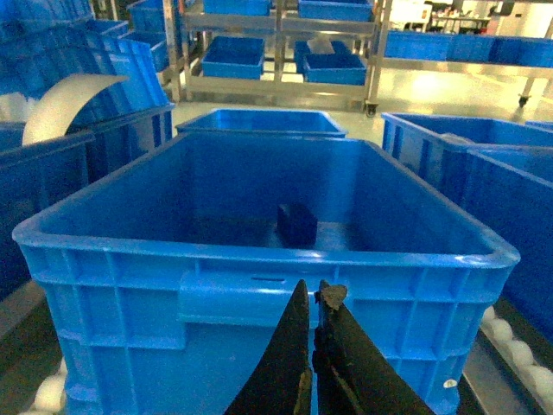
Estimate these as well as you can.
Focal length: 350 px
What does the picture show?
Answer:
A large blue bin holding a small dark block sits in front of a gripper, with more blue bins around it.
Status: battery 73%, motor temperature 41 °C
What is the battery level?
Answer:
73%
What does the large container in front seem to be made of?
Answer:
It seems to be made of smooth, hard plastic.
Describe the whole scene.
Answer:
Many blue bins fill the view, some in the foreground and others on a rack-like structure behind. The nearest bin is almost empty, with just one small dark object inside. A dark gripper reaches up from the bottom edge, and pale rounded pieces line the floor beside the bin.
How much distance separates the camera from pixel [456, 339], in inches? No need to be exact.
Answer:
9
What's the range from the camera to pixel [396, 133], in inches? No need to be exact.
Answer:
35
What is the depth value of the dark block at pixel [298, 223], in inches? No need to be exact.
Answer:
22
